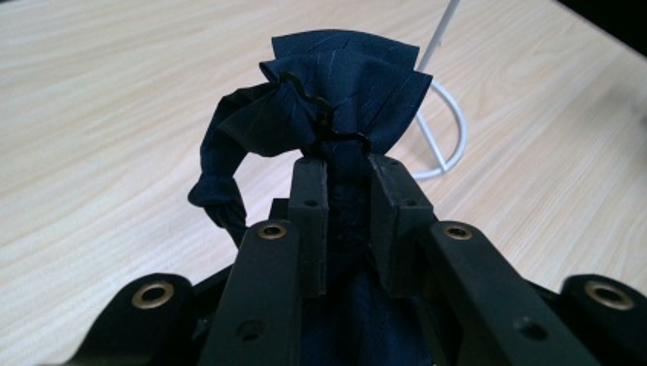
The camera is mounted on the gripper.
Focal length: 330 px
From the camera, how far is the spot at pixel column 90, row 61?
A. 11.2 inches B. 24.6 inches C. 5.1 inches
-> A. 11.2 inches
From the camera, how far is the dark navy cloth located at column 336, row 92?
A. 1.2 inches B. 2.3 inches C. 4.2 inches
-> C. 4.2 inches
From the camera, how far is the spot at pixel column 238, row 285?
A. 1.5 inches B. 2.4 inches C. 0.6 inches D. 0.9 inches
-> B. 2.4 inches
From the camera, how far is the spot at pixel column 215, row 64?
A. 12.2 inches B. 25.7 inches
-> A. 12.2 inches
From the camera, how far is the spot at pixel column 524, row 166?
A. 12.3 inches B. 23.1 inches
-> A. 12.3 inches
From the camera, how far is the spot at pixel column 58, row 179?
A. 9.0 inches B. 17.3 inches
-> A. 9.0 inches
